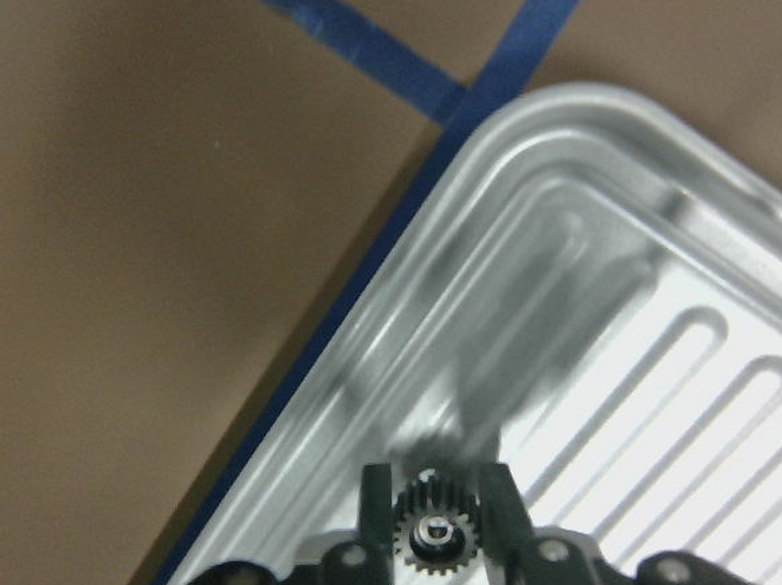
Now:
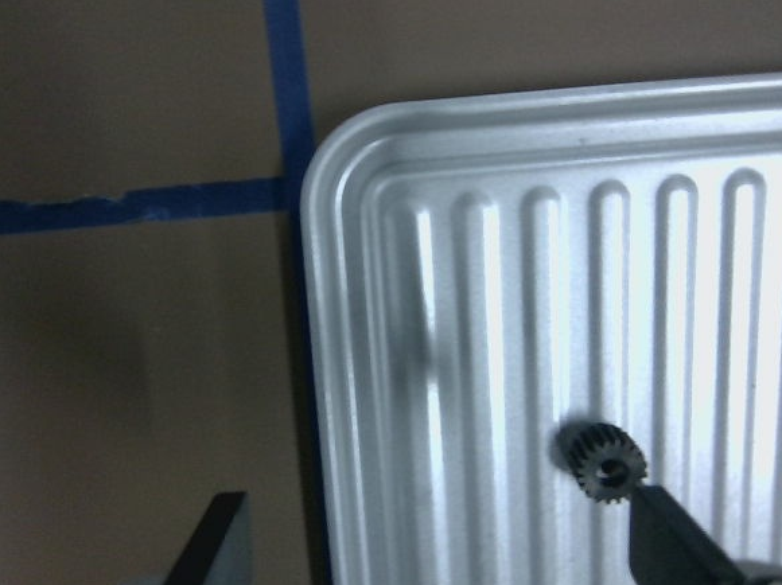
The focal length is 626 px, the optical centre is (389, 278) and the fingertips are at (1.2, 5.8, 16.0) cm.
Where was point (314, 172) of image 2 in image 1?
[512, 112]
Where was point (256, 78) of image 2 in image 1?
out of view
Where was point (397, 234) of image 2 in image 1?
[534, 244]
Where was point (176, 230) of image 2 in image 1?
[315, 54]
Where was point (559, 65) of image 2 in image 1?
out of view
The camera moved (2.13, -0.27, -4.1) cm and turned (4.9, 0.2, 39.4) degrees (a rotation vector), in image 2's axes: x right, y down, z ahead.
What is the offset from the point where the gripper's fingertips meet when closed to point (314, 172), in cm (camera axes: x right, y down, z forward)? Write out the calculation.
Match in image 1: (512, 112)
Lens distortion: small
Corrected for the turn = (512, 112) rotated by (-4.9, -0.2, -39.4) degrees = (394, 126)
Disparity in x = 394 − 314 = 80 px
Pixels from centre = 394 − 389 = 5 px
Depth = (focal length × move right − pixels from centre × move ahead) ÷ disparity = (626 × 2.13 − 5 × (-4.1)) ÷ 80 = (1333.38 − (-20.5)) ÷ 80 = 1353.88 ÷ 80 = 16.9 cm
Right of the camera = (x − centre x) × depth ÷ focal length = (314 − 389) × 16.9 ÷ 626 = -2.0 cm
Down from the camera = (y − centre y) × depth ÷ focal length = (172 − 278) × 16.9 ÷ 626 = -2.9 cm
From the fingertips = (right, down, depth) − fingertips = (-2.0, -2.9, 16.9) − (1.2, 5.8, 16.0) = (-3.2, -8.7, 0.9) cm
Between the fingers? no
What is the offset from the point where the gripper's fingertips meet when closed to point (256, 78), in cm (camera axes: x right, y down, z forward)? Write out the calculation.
Match in image 1: out of view, so can't triangulate
Depth ≈ 17.8 cm
Right of the camera = (x − centre x) × depth ÷ focal length = (256 − 389) × 17.8 ÷ 626 = -3.8 cm
Down from the camera = (y − centre y) × depth ÷ focal length = (78 − 278) × 17.8 ÷ 626 = -5.7 cm
From the fingertips = (right, down, depth) − fingertips = (-3.8, -5.7, 17.8) − (1.2, 5.8, 16.0) = (-5.0, -11.5, 1.8) cm
Between the fingers? no
